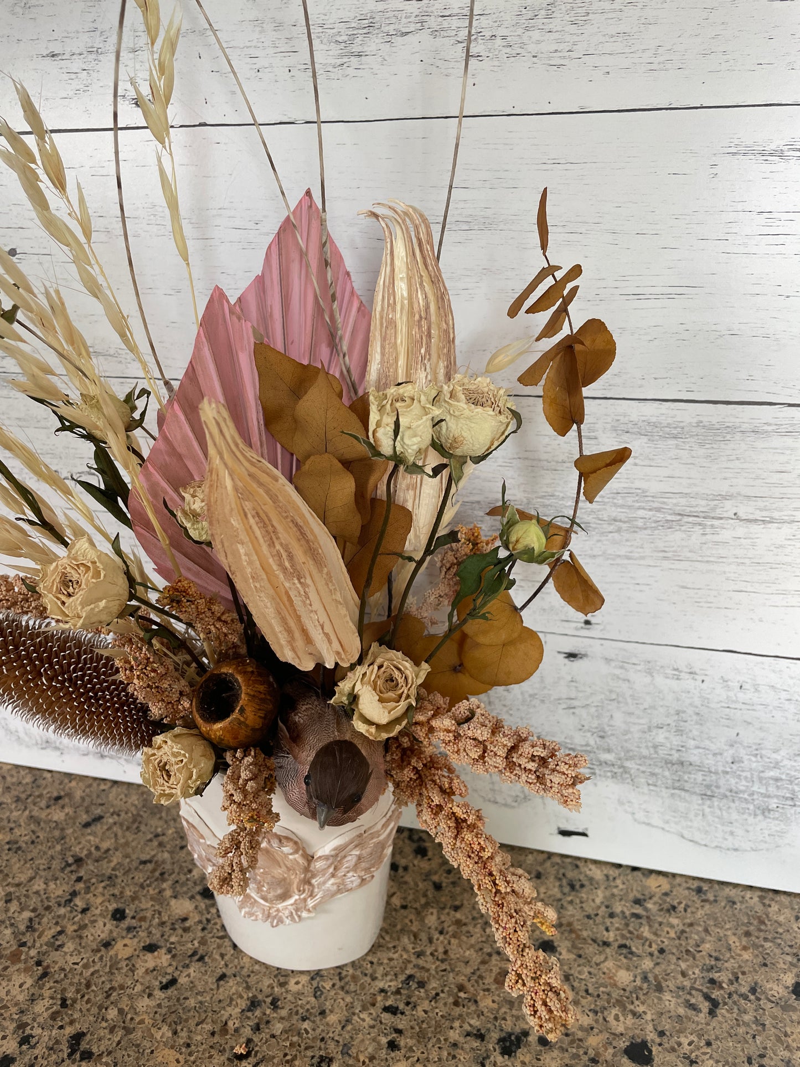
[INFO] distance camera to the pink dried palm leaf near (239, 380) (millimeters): 484
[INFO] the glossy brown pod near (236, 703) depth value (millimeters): 430
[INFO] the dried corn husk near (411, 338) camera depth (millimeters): 464
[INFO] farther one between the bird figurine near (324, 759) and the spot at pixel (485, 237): spot at pixel (485, 237)
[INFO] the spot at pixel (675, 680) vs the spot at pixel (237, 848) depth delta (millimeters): 186
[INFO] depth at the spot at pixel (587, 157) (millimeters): 491
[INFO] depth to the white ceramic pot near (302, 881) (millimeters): 488
